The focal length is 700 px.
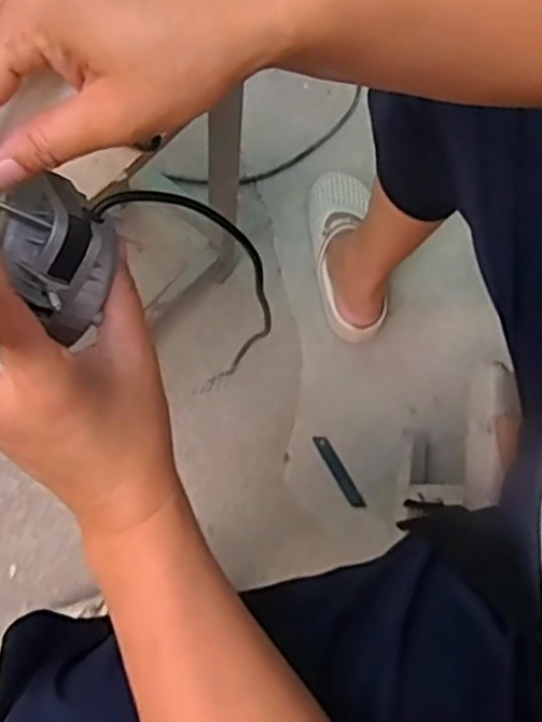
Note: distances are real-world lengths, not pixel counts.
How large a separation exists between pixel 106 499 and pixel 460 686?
0.791ft

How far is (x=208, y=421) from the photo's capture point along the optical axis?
90.6 centimetres

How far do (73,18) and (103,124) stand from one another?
1.51 inches

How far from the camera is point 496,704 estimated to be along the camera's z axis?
42.9 cm

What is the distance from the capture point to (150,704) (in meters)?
0.332

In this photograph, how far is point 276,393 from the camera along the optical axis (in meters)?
0.920

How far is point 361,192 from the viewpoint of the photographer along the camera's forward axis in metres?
0.988

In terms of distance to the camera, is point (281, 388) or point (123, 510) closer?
point (123, 510)

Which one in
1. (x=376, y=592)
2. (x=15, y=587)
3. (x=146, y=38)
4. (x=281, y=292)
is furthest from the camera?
(x=281, y=292)

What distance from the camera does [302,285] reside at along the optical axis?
944mm

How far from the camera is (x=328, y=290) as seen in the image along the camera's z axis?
0.939 meters

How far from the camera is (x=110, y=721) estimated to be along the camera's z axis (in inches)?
14.09

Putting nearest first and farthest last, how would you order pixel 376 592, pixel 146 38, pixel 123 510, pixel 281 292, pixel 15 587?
pixel 146 38
pixel 123 510
pixel 376 592
pixel 15 587
pixel 281 292

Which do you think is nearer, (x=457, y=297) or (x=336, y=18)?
(x=336, y=18)

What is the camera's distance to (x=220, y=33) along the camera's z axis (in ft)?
0.788

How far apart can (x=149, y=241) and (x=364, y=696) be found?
27.29 inches

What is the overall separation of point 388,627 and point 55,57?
14.45 inches

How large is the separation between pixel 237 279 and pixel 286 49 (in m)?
0.687

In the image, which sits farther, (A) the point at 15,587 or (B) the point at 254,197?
(B) the point at 254,197

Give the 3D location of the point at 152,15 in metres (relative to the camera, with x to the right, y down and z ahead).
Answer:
(-0.042, -0.123, 0.234)

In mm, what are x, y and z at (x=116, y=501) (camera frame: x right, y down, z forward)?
(-69, 61, 322)

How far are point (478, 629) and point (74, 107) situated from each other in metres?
0.374

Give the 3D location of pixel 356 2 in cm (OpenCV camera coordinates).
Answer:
(3.3, -13.9, 25.6)
